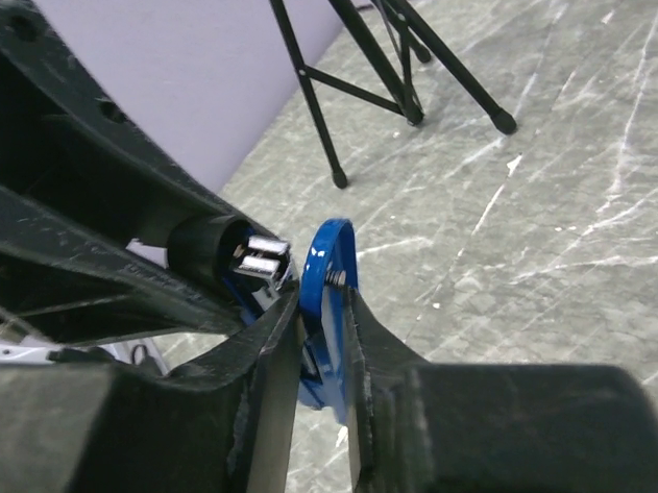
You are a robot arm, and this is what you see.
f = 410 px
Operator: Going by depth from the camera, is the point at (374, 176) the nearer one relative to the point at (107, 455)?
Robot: No
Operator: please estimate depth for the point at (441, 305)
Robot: 37.0cm
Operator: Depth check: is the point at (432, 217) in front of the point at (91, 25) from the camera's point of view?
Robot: Yes
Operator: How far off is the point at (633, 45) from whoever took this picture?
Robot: 38.7cm
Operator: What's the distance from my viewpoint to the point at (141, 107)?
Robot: 68.0cm
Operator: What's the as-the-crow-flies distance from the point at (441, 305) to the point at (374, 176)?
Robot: 21.0cm
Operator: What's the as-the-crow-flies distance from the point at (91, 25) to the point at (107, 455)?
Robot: 75.2cm
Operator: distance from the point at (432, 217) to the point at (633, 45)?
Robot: 25.1cm
